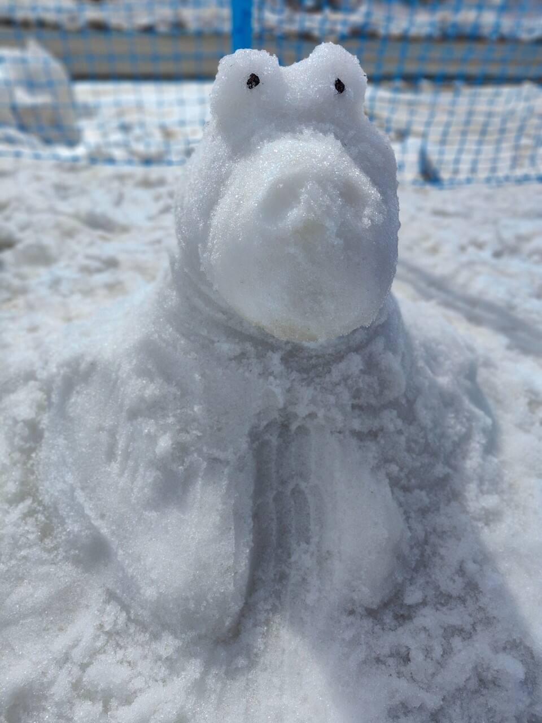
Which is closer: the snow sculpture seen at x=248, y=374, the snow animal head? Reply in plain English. The snow animal head is closer to the camera.
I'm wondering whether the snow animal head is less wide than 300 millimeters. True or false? True
